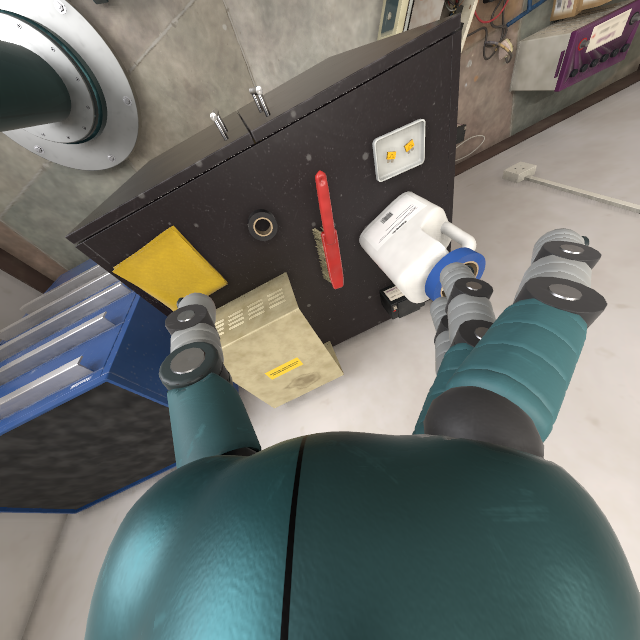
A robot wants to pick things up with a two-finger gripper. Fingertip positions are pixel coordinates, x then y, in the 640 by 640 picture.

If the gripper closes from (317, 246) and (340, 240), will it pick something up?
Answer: Yes

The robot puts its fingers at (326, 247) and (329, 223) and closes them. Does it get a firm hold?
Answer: No

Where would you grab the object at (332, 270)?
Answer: [[316, 240], [339, 232]]

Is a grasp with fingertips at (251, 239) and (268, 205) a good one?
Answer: Yes

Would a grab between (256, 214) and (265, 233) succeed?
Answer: No

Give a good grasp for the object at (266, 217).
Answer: [[244, 228], [280, 219]]

